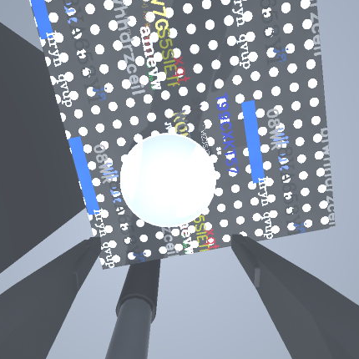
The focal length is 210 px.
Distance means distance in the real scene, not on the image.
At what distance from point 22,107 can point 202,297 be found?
54.62 inches

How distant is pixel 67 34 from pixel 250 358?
6.330 ft

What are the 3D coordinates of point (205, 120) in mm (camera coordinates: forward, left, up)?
(419, -50, 118)

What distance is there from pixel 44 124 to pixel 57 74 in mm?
616

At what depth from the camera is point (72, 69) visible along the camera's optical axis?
0.391 metres

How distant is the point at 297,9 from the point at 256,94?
0.163 m

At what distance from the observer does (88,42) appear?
38.4 centimetres

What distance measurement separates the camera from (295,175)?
1.468 feet

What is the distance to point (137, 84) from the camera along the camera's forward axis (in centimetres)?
40.1

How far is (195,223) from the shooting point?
0.457m

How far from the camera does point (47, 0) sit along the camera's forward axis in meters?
0.368

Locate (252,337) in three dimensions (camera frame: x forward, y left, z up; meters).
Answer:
(1.425, -0.469, -1.029)

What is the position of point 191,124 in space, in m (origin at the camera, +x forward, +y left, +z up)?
(0.419, -0.021, 0.112)

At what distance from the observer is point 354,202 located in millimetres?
1285

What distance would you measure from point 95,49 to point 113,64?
0.137 feet

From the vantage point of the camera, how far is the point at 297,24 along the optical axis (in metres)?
0.396

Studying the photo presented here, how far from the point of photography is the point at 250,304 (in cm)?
138.0
